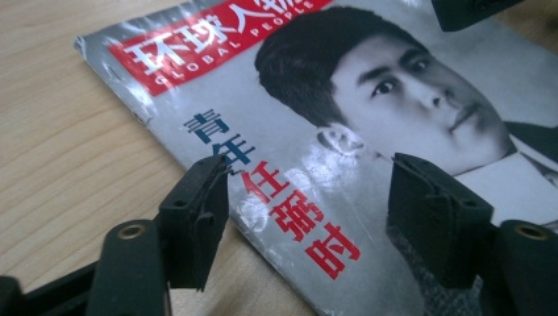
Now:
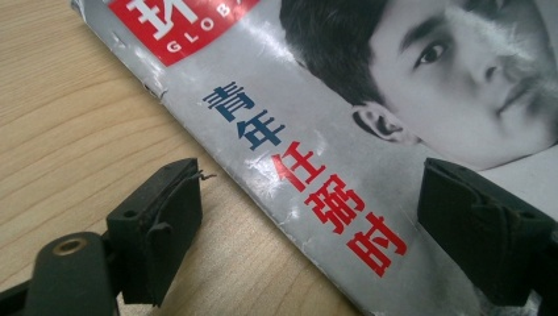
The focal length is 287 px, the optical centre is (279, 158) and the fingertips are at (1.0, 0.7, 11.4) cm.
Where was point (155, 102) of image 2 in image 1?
[143, 127]
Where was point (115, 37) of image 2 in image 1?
[110, 72]
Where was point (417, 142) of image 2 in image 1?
[377, 157]
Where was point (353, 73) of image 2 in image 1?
[318, 100]
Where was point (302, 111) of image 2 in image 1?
[271, 135]
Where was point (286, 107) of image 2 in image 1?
[257, 131]
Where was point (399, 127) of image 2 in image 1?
[360, 143]
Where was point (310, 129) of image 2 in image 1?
[278, 150]
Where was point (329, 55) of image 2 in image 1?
[297, 88]
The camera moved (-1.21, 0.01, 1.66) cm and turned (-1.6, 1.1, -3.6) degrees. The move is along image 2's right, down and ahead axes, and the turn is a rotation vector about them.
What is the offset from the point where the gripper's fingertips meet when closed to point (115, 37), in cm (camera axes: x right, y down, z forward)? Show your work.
In image 1: (110, 72)
Lens distortion: small
Without the rotation = (110, 72) rotated by (1.6, -1.1, 3.6) degrees = (107, 51)
Shift in y = 51 - 37 = 14 px
Pixels from centre = 51 - 158 = -107 px
Depth = (focal length * move down - pixels from centre * move ahead) / shift = (287 * 0.01 - (-107) * 1.66) / 14 = (2.87 - (-177.62)) / 14 = 180.49 / 14 = 12.9 cm
Right of the camera = (x - centre x) * depth / focal length = (115 - 279) * 12.9 / 287 = -7.4 cm
Down from the camera = (y - centre y) * depth / focal length = (37 - 158) * 12.9 / 287 = -5.4 cm
From the fingertips = (right, down, depth) - fingertips = (-7.4, -5.4, 12.9) - (1.0, 0.7, 11.4) = (-8.4, -6.1, 1.5) cm
Between the fingers? no
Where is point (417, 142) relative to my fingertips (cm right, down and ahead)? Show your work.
In image 1: (377, 157)
Lens distortion: small
Without the rotation = (377, 157) rotated by (1.6, -1.1, 3.6) degrees = (371, 155)
Shift in x = 371 - 417 = -46 px
Pixels from centre = 371 - 279 = 92 px
Depth = (focal length * move right - pixels from centre * move ahead) / shift = (287 * (-1.21) - 92 * 1.66) / (-46) = (-347.27 - 152.72) / (-46) = -499.99 / (-46) = 10.9 cm
Right of the camera = (x - centre x) * depth / focal length = (417 - 279) * 10.9 / 287 = 5.2 cm
Down from the camera = (y - centre y) * depth / focal length = (142 - 158) * 10.9 / 287 = -0.6 cm
From the fingertips = (right, down, depth) - fingertips = (5.2, -0.6, 10.9) - (1.0, 0.7, 11.4) = (4.2, -1.3, -0.5) cm
Between the fingers? maybe
